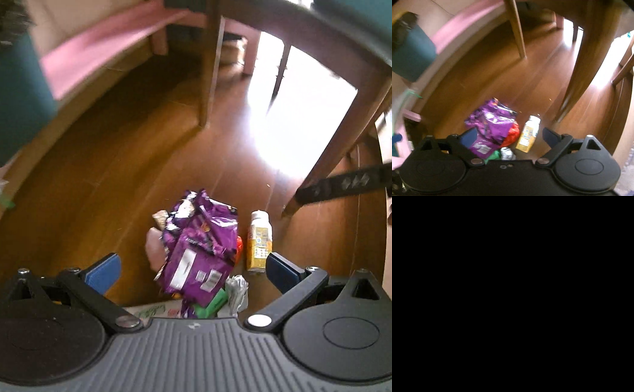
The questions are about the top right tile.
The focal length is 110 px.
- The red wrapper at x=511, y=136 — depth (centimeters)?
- 39.0 centimeters
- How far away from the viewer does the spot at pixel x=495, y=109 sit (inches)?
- 14.4 inches
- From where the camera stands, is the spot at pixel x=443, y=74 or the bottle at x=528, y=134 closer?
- the bottle at x=528, y=134
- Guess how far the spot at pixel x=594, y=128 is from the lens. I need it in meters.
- 0.358 meters
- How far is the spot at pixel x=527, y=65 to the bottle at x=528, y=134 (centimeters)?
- 34.9 centimeters
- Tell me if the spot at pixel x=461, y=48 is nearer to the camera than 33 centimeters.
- nope
